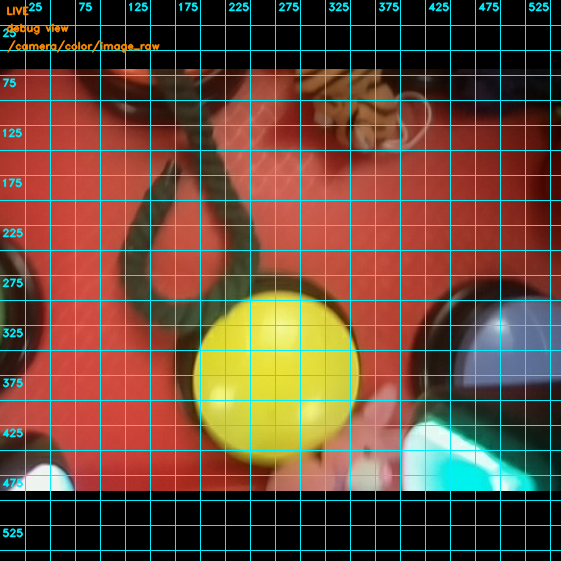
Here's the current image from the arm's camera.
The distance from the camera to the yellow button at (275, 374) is 18 centimetres.
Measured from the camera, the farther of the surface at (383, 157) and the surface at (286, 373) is the surface at (383, 157).
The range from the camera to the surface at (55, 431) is 19 centimetres.
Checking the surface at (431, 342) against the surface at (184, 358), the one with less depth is the surface at (184, 358).
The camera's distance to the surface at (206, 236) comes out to 21 centimetres.
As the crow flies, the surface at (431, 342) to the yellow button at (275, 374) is 8 centimetres.
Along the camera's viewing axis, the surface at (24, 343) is 18 centimetres out.
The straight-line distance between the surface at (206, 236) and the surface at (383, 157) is 10 centimetres.
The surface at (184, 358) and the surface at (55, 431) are 7 centimetres apart.
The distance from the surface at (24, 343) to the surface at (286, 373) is 11 centimetres.
